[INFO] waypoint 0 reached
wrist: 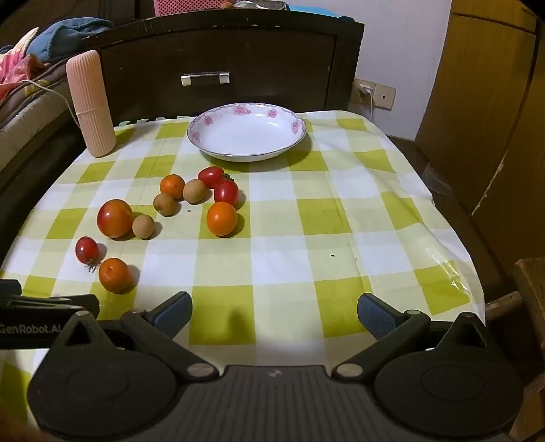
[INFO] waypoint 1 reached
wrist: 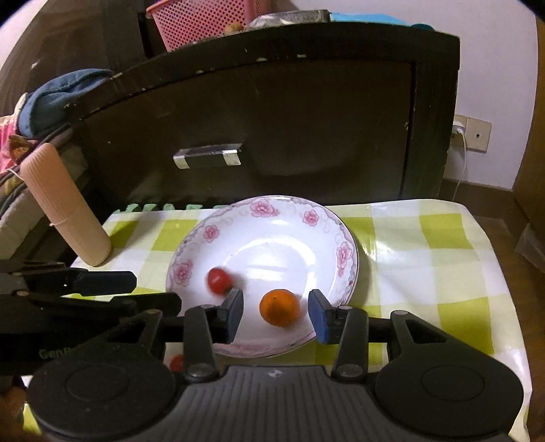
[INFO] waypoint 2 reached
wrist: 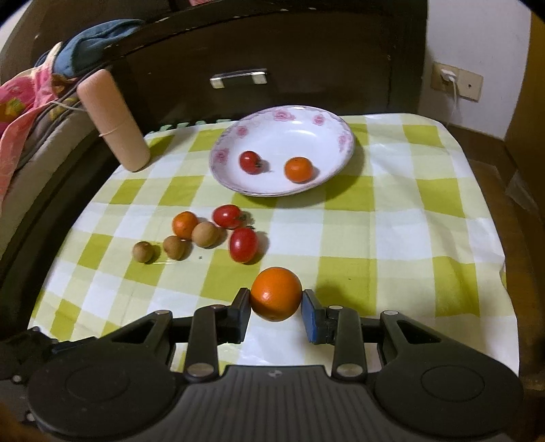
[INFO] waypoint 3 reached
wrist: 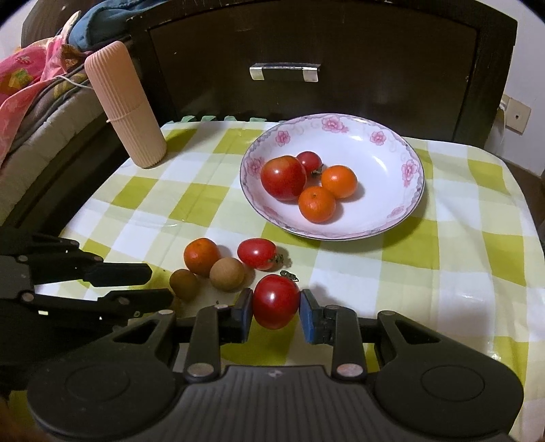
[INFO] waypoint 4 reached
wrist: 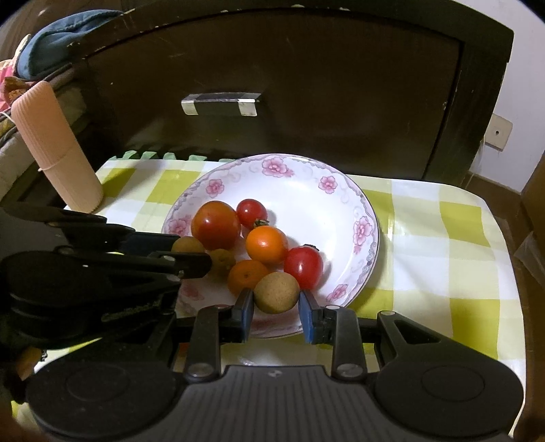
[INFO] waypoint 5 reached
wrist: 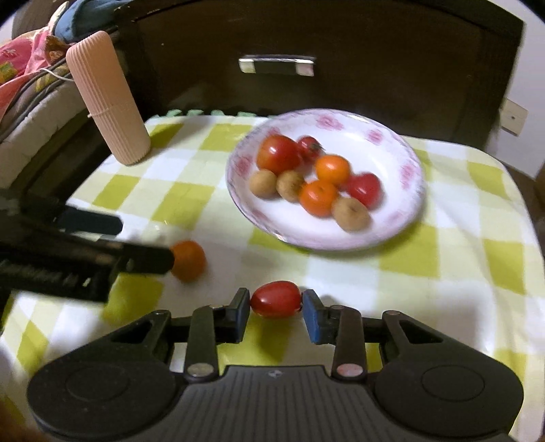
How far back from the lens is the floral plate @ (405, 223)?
17.3 centimetres
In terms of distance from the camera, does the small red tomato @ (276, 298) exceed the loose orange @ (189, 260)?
No
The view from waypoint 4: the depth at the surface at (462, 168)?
21.1 centimetres
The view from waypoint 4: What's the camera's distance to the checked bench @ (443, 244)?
20.5 centimetres
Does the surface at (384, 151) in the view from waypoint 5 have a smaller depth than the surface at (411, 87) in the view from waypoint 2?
Yes
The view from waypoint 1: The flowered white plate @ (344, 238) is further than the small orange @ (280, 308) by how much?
3.4 centimetres
